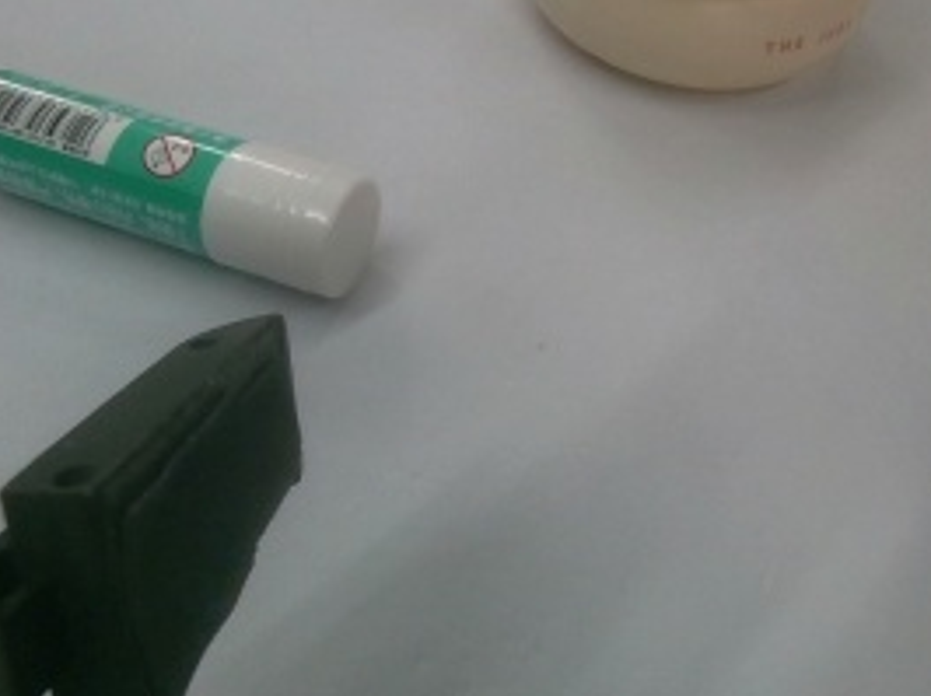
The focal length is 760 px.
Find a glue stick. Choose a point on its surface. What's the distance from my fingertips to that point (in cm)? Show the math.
Where the fingertips would meet: at (619, 344), depth ≈ 11.2 cm
Glue stick: at (222, 197), depth ≈ 14.3 cm
Forward = object depth - fingertip depth = 14.3 - 11.2 = 3.1 cm
Right of the fingertips ≈ -7.2 cm
Down from the fingertips ≈ -2.6 cm
Distance = √(forward² + right² + down²) = √(3.1² + (-7.2)² + (-2.6)²) = 8.3 cm
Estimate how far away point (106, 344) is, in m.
0.14
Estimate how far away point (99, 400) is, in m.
0.14
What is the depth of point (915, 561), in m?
0.14
